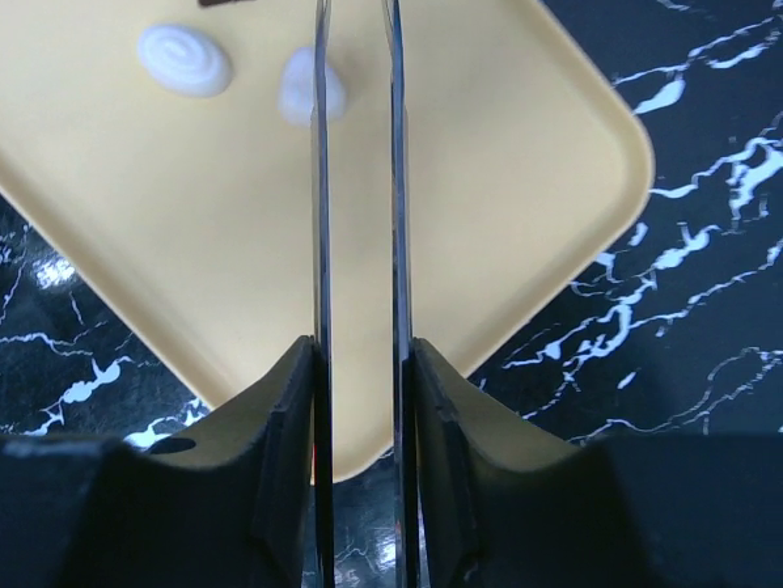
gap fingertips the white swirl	0.147m
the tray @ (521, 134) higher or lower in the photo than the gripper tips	higher
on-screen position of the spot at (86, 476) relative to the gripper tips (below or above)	below
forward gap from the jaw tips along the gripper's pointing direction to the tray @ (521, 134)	0.118m
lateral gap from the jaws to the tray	0.071m to the right
